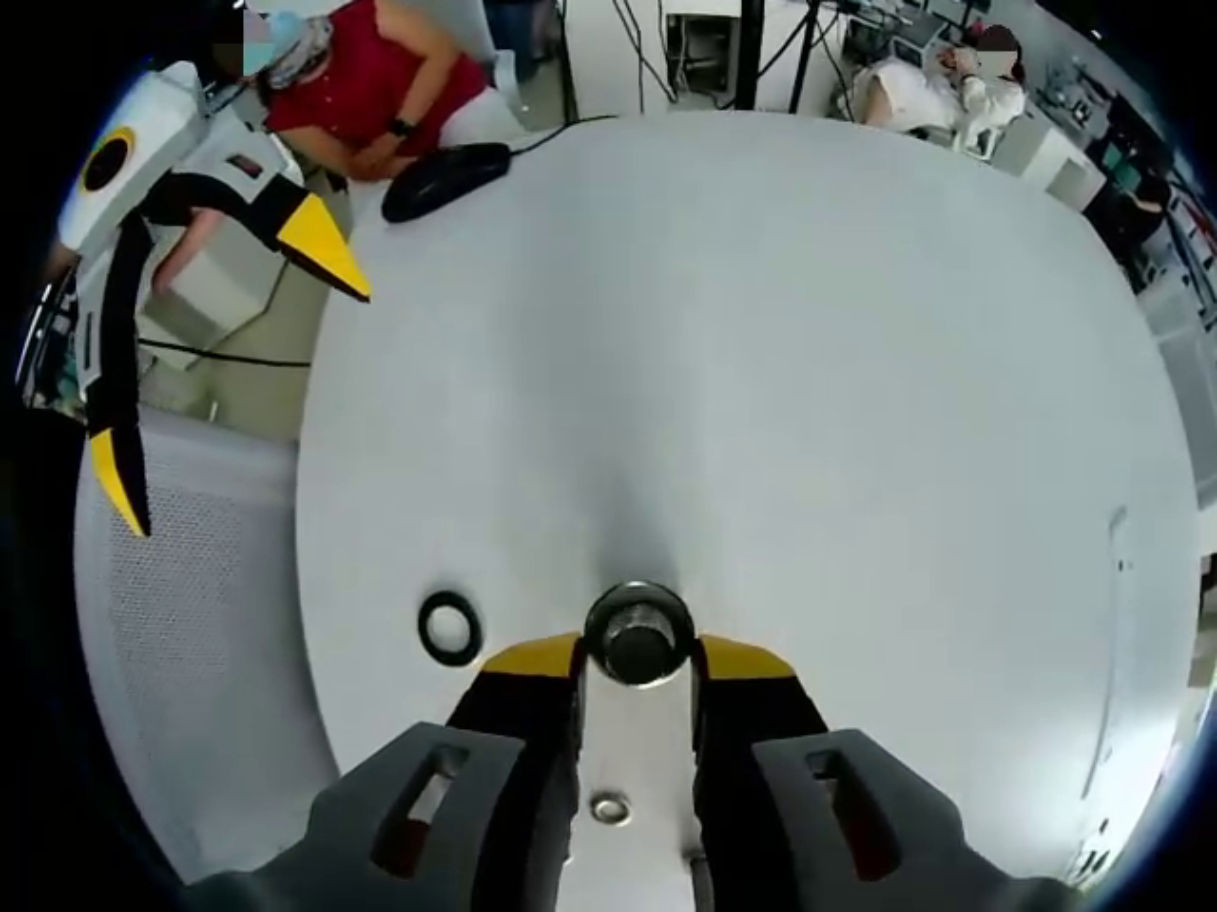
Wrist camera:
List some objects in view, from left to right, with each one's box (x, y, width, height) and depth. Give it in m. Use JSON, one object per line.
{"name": "black computer mouse", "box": [382, 142, 130, 80], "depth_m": 0.223}
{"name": "black rubber ring", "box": [418, 591, 67, 76], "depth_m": 0.166}

